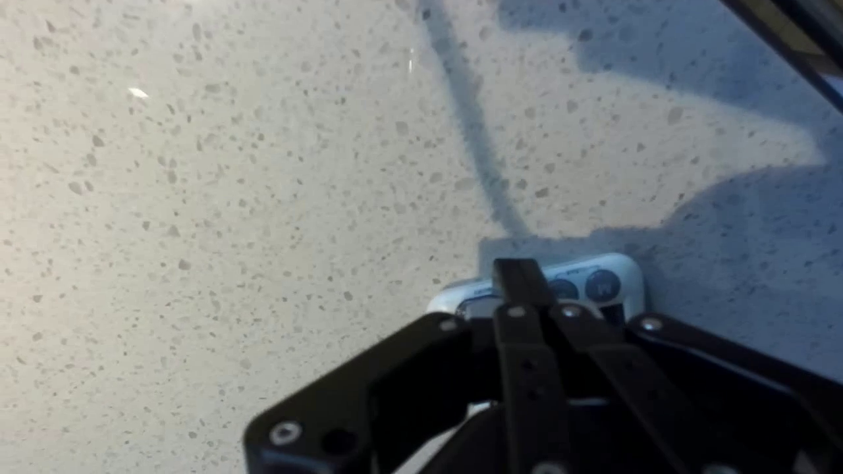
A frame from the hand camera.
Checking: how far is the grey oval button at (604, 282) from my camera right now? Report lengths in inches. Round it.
About 7 in.
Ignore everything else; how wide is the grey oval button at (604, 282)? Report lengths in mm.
About 13 mm.
